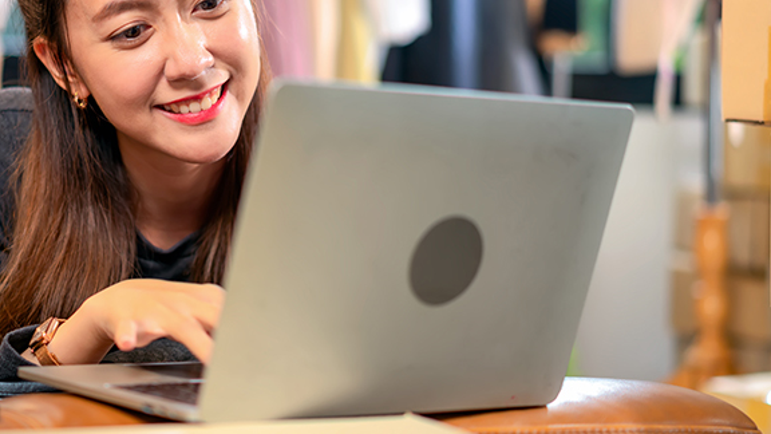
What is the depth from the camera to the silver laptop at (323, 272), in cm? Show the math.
Edge pixels: (19, 371), (555, 398)
Physical size across the line of sight ≈ 34.0 cm
Size in the image = √((555 − 19)² + (398 − 371)²) = 537 px
Focal length ≈ 1030 px
Distance = focal length × physical size / size in the image = 1030 × 34.0 / 537 = 65.2 cm
